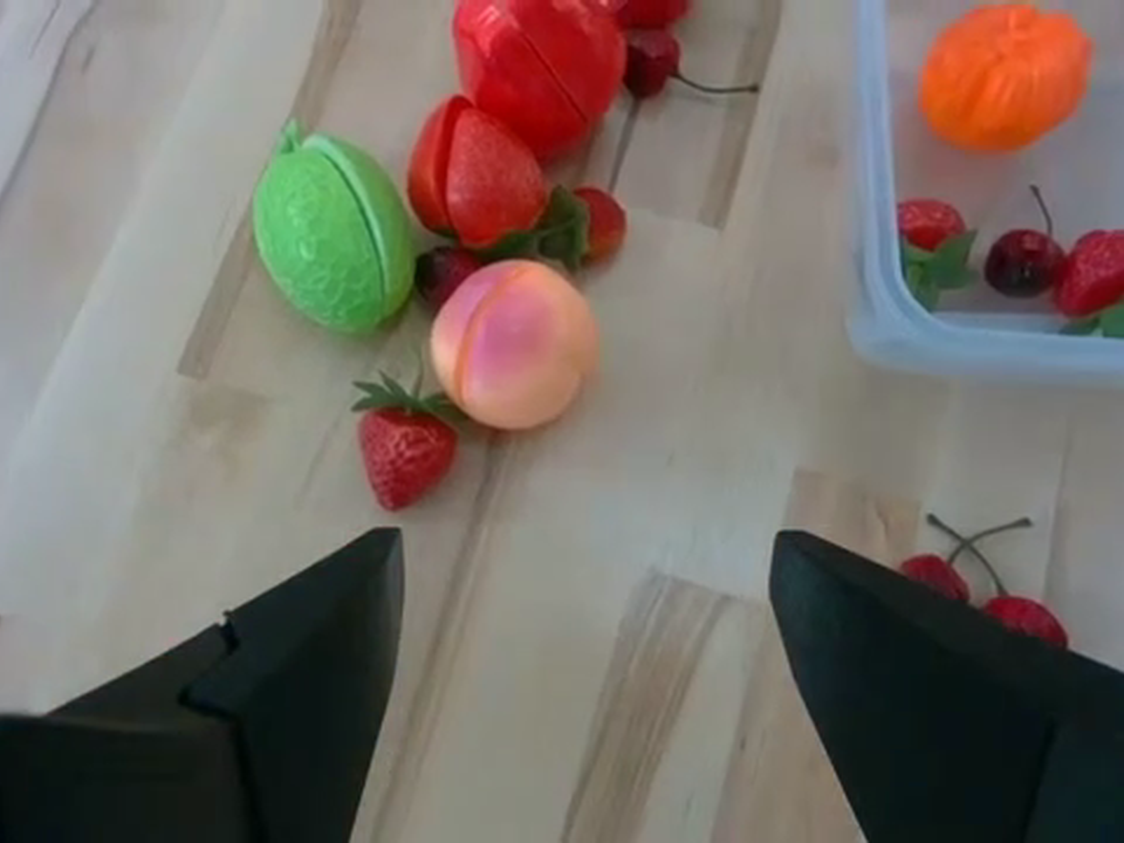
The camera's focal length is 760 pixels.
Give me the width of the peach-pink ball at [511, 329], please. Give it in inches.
2.0
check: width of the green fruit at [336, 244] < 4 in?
yes
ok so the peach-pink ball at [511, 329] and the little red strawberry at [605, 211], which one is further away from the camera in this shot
little red strawberry
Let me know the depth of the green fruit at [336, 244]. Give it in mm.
238
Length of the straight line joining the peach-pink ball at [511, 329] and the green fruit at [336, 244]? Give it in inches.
2.5
